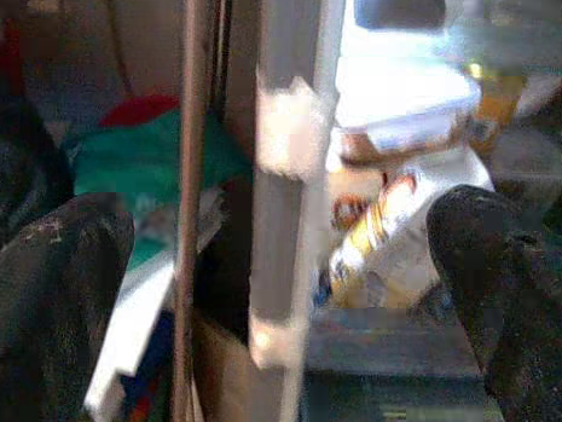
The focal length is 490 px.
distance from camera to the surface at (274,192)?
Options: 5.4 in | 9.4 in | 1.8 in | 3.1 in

9.4 in

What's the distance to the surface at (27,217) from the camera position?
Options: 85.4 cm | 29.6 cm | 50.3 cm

50.3 cm

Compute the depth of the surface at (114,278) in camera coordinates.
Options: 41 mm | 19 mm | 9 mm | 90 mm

90 mm

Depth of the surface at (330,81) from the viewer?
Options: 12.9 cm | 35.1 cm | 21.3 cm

21.3 cm

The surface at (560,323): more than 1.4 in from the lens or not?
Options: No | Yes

Yes

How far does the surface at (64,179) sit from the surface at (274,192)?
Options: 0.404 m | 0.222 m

0.404 m

